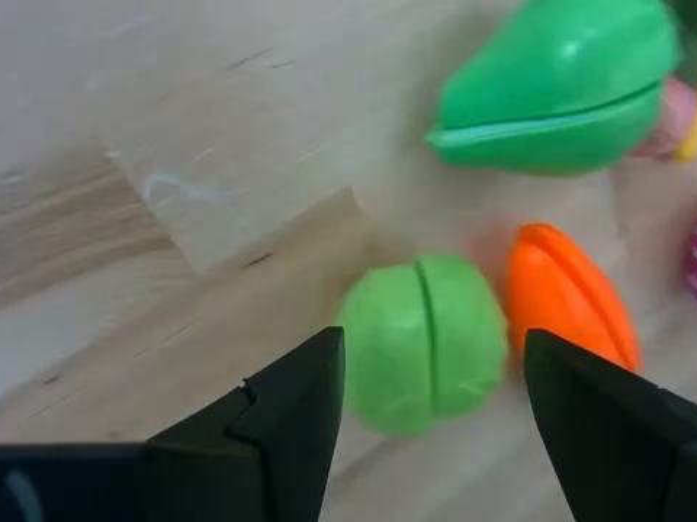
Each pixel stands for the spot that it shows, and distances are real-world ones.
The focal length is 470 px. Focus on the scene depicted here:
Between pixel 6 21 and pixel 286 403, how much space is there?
9.9 cm

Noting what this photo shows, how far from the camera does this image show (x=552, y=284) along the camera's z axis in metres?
0.138

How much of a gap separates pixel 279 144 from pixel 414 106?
0.133ft

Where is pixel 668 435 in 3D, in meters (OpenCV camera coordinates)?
(0.041, 0.023, 0.056)

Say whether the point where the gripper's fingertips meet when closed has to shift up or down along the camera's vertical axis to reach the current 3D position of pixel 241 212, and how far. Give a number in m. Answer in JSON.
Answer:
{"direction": "up", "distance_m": 0.033}

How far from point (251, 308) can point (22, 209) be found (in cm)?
5.8

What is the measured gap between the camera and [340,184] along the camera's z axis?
0.135m

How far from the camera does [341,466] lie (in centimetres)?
16.4

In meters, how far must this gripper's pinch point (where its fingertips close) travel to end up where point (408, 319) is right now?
0.011

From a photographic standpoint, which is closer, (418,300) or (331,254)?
(418,300)

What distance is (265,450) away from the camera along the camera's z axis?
59mm

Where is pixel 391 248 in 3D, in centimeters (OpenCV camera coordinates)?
(1.4, -0.4, 14.5)

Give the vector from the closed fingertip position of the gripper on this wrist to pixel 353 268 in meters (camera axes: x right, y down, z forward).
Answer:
(-0.019, -0.018, 0.035)

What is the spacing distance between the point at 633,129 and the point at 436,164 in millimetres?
54

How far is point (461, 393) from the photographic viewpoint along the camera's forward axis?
0.393 ft

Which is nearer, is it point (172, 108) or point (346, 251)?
point (172, 108)

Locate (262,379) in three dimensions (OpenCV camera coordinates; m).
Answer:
(-0.014, 0.020, 0.079)

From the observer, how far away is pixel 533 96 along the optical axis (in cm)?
11.0

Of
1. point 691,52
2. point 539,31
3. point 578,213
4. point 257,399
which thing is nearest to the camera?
point 257,399

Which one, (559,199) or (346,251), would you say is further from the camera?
(559,199)

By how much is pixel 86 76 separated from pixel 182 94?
0.020 m

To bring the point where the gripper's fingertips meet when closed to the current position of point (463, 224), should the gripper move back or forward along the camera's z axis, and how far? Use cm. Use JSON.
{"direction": "forward", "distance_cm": 4.4}

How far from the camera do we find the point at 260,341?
14.1cm

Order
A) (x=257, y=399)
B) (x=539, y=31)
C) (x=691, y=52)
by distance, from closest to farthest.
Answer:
(x=257, y=399), (x=539, y=31), (x=691, y=52)

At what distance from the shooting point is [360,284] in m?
0.130

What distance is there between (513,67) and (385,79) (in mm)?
35

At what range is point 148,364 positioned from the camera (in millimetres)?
132
